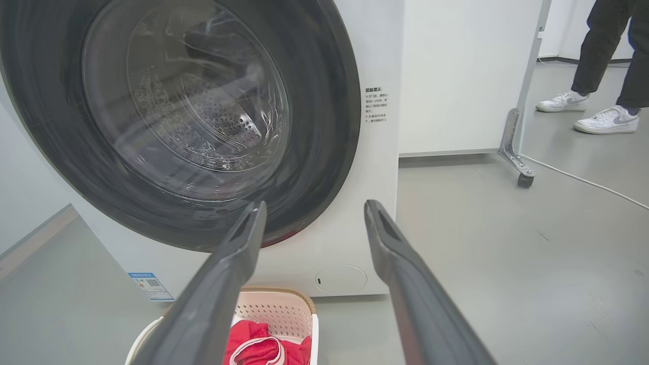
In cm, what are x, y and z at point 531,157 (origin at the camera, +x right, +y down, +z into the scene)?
(90.7, -19.2, 107.6)

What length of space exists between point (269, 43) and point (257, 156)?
0.566ft

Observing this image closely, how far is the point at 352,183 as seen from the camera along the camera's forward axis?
41.2cm

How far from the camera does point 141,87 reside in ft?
1.248

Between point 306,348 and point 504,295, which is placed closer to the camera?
point 306,348

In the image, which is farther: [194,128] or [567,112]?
[567,112]

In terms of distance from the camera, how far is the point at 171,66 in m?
0.365

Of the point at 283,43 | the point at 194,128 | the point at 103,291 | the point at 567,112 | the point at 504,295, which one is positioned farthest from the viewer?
the point at 567,112

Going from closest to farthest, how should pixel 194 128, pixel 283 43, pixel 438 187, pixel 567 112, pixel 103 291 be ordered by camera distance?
pixel 283 43, pixel 194 128, pixel 103 291, pixel 438 187, pixel 567 112

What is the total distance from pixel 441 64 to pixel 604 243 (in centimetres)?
71.7

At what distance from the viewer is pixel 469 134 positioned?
97.8cm

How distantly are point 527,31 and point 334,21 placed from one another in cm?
87.8

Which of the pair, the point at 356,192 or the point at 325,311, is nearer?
the point at 356,192

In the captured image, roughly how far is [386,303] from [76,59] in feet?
2.298

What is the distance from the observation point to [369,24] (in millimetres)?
291

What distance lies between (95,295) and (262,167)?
729mm

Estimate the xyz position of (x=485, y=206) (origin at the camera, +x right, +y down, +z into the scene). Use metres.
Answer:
(0.551, 0.017, 0.849)

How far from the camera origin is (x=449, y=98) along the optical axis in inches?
35.51

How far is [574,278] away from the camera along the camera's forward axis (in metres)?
0.580

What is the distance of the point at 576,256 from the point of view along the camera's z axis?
633 mm

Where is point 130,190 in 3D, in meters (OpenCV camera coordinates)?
(-0.334, -0.018, 0.421)

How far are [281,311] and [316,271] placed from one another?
103 mm

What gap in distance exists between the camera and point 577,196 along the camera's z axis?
0.829m
